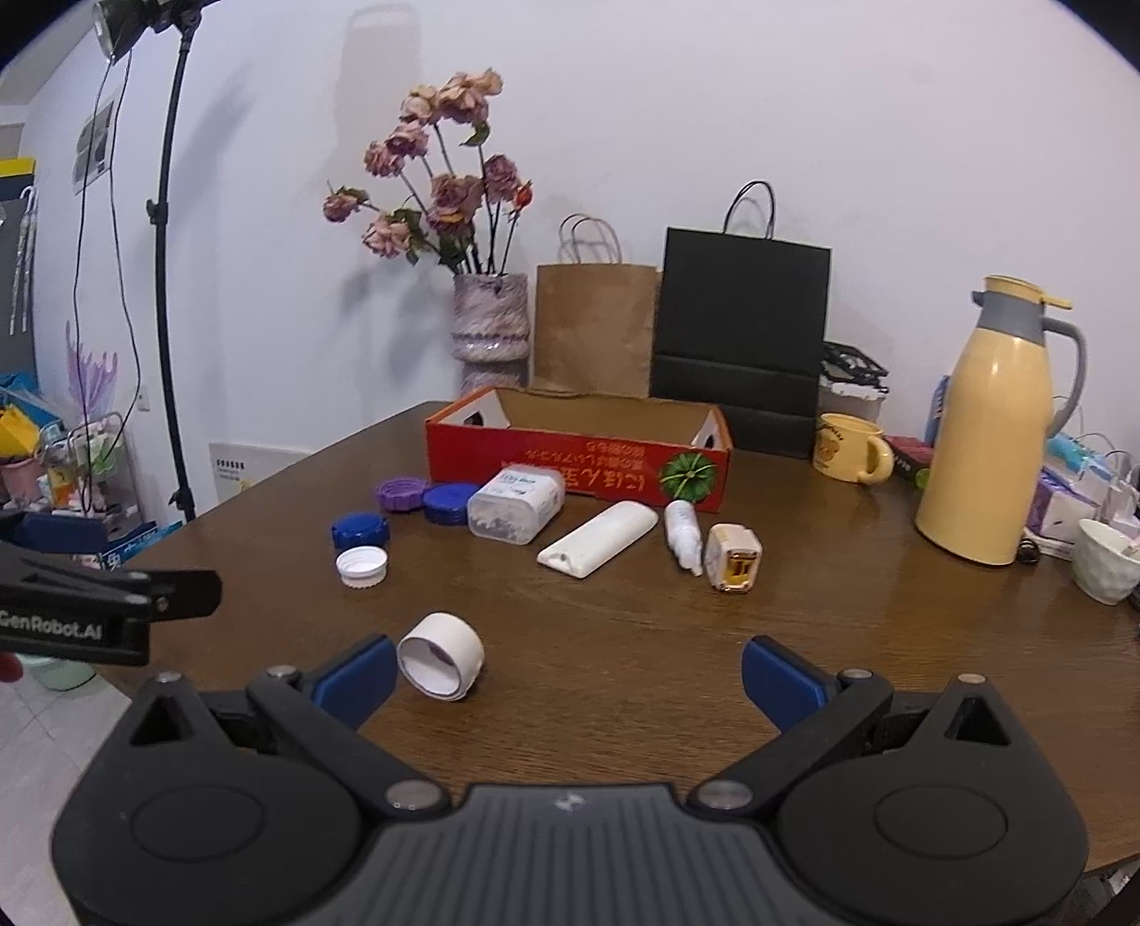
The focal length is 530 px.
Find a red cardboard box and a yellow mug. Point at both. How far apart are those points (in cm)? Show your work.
Red cardboard box: at (655, 451), depth ≈ 53.4 cm
Yellow mug: at (853, 451), depth ≈ 66.4 cm
Difference across the image ≈ 30.9 cm
Depth difference = 66.4 - 53.4 = 13.0 cm
Distance = √(difference across the image² + depth difference²) = √(30.9² + 13.0²) = 33.5 cm
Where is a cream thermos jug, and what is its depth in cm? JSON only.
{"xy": [999, 419], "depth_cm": 41.1}
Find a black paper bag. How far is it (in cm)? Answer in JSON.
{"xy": [742, 310], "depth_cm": 71.6}
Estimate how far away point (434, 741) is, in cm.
26.0
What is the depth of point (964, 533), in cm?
46.4
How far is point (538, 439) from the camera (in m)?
0.551
